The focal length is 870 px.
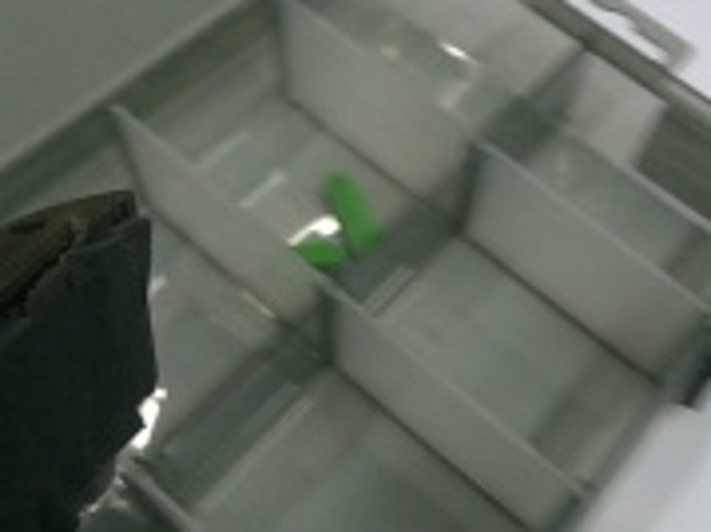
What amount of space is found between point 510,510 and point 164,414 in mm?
80

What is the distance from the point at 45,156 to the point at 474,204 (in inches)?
3.80

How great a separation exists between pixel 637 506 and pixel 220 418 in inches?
3.81

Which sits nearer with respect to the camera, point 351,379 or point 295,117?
point 351,379

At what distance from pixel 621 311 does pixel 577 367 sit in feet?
0.071

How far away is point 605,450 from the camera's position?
0.201 m

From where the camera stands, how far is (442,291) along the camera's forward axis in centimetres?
21.8

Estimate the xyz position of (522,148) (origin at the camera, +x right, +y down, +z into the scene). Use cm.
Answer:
(4.5, -3.1, 22.6)

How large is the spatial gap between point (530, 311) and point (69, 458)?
153mm

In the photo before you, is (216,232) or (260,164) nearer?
(216,232)

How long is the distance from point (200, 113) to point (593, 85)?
0.106 metres

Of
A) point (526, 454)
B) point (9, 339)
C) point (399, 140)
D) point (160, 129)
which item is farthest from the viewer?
point (160, 129)

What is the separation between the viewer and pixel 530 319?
215 mm

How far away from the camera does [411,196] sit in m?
0.230

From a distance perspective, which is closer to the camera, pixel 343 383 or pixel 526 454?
pixel 526 454

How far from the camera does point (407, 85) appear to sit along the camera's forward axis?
0.653ft

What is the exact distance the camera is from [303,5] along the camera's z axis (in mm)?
206

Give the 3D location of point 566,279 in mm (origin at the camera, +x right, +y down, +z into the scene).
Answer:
(50, 3, 202)

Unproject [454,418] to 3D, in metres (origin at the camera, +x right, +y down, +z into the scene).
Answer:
(0.020, 0.030, 0.175)

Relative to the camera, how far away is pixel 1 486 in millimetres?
71

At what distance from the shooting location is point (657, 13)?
26.3 cm

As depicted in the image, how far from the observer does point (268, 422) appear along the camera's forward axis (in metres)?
0.202

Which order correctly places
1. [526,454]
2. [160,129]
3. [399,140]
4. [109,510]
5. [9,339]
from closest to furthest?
[9,339] < [526,454] < [109,510] < [399,140] < [160,129]
